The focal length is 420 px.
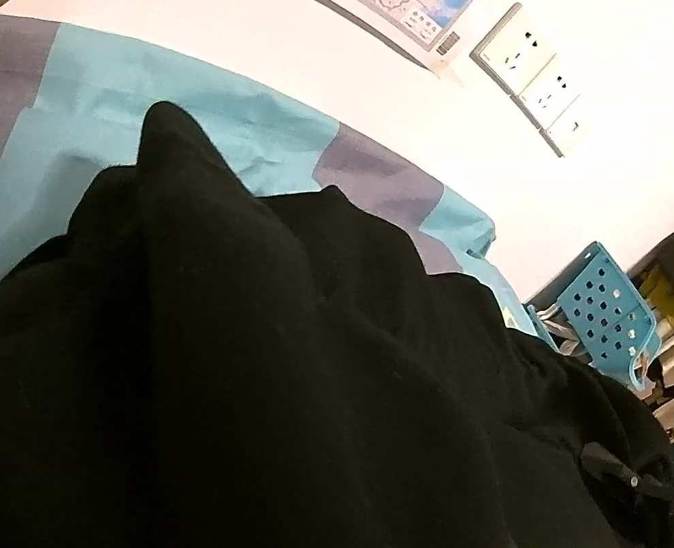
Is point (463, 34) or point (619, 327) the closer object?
point (463, 34)

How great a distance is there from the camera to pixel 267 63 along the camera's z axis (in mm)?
309

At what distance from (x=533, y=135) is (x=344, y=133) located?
27.2cm

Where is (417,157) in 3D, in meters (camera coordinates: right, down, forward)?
(0.091, -0.130, 0.450)

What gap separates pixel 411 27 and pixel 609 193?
21.48 inches

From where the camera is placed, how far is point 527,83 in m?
0.413

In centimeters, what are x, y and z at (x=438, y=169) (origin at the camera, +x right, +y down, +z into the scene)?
(11.9, -12.5, 47.3)

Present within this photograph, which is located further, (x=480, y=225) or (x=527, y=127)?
(x=480, y=225)

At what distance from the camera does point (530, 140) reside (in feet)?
1.601

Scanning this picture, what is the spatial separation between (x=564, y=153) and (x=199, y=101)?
49.2 cm

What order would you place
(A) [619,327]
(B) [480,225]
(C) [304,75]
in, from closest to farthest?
(C) [304,75] < (B) [480,225] < (A) [619,327]

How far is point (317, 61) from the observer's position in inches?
12.77

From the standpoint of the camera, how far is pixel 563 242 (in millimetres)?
730

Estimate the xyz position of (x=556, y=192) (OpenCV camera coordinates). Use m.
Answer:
(0.350, -0.143, 0.596)

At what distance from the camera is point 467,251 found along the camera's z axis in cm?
56.9

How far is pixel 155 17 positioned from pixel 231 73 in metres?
0.079

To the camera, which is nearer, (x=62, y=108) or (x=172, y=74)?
(x=62, y=108)

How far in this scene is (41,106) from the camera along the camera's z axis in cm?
21.4

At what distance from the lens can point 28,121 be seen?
0.193 meters

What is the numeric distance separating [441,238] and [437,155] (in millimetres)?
111

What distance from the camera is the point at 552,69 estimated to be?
0.404 meters

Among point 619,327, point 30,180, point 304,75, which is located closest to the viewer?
point 30,180

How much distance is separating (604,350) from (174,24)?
87.2cm
